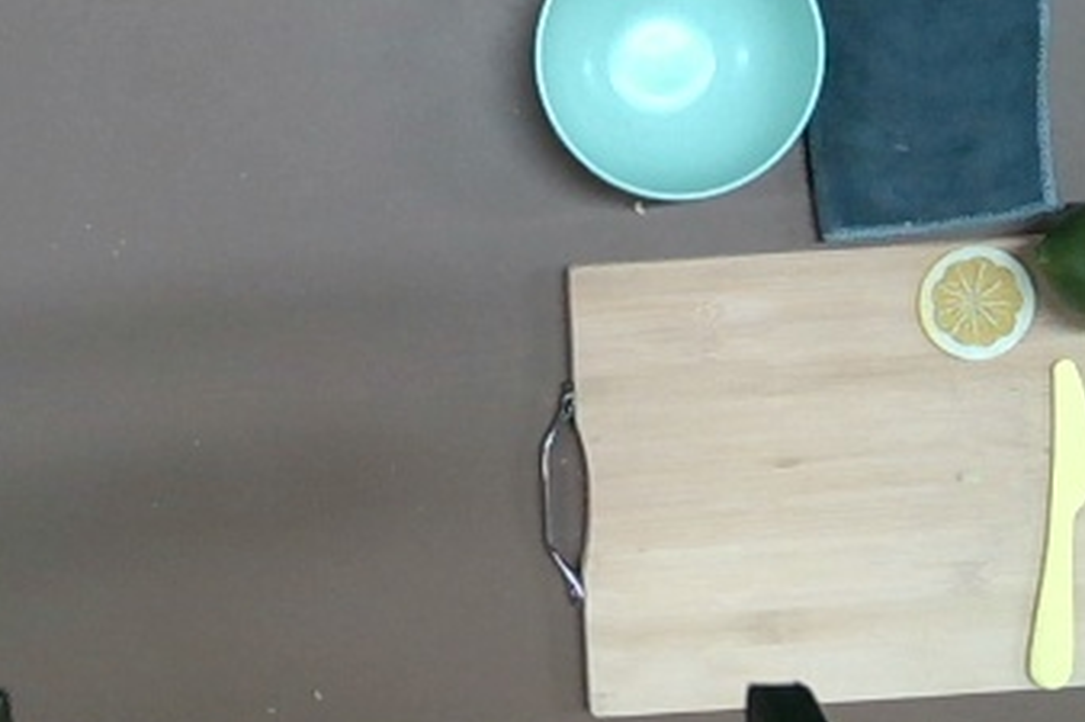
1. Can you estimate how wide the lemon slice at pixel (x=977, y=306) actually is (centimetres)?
5.9 centimetres.
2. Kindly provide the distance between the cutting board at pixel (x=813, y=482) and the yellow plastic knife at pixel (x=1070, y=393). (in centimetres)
13.8 centimetres.
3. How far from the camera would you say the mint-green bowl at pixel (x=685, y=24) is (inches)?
23.8 inches.
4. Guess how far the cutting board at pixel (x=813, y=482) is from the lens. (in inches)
24.9 inches.
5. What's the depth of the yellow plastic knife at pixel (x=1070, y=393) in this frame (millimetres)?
628 millimetres.
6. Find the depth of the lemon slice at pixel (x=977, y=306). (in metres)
0.622 metres.
